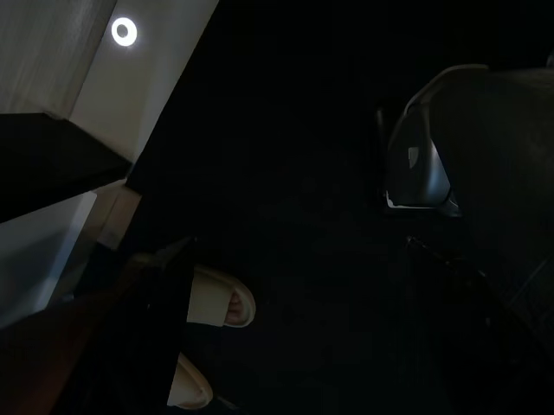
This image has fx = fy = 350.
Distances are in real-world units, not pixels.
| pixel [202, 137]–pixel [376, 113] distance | 27.4 cm |
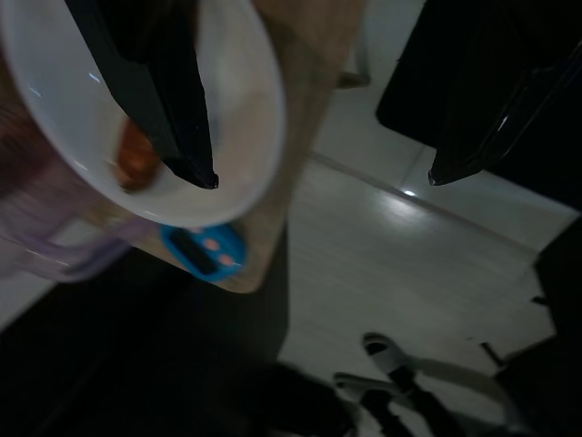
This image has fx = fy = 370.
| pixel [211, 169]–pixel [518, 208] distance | 93.7 cm |
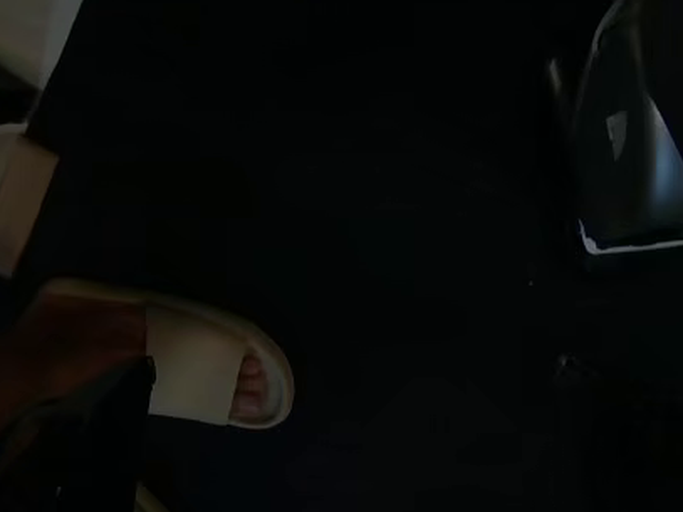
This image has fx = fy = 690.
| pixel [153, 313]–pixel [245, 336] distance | 7.7 cm |
